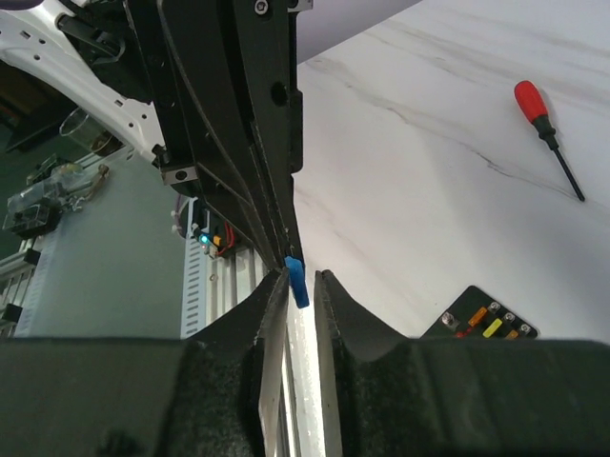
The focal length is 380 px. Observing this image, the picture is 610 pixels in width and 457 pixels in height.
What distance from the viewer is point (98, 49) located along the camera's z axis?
265mm

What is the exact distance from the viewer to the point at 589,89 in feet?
1.370

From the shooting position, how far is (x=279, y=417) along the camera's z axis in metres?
0.387

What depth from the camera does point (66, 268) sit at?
734 millimetres

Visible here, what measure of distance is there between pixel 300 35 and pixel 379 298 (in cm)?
56.3

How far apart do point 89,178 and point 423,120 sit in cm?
74.2

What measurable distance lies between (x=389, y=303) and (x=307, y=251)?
0.131 meters

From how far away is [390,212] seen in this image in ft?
1.491

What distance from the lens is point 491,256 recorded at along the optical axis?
1.227 feet

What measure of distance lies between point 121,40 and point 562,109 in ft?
1.476

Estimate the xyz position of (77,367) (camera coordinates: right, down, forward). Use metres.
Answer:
(-0.020, 0.012, 0.031)

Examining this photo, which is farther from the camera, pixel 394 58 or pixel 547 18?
pixel 394 58

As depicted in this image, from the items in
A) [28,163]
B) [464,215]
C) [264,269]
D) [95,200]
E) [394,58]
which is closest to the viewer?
[464,215]

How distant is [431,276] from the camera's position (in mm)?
392

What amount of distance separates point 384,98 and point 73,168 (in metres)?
0.743

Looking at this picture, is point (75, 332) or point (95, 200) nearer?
point (75, 332)

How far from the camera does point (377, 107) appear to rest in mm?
562

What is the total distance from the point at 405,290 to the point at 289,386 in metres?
0.161

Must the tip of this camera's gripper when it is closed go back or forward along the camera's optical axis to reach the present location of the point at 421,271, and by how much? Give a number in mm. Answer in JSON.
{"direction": "forward", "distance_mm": 251}

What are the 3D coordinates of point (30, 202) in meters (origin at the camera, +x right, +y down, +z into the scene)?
(-0.651, -0.068, 0.867)

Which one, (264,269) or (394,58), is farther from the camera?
(394,58)

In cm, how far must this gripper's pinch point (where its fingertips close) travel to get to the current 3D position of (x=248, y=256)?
38.2

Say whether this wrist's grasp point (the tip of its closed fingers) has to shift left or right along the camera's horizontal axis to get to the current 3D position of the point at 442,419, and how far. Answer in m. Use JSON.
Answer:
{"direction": "right", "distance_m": 0.016}

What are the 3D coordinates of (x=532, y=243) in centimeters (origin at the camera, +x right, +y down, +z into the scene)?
(22.0, 1.2, 36.3)

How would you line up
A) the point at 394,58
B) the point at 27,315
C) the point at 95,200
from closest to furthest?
the point at 394,58
the point at 27,315
the point at 95,200

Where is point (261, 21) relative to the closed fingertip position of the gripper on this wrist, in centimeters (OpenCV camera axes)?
(-1.3, -10.4, 0.4)

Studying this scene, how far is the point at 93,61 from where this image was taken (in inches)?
10.92
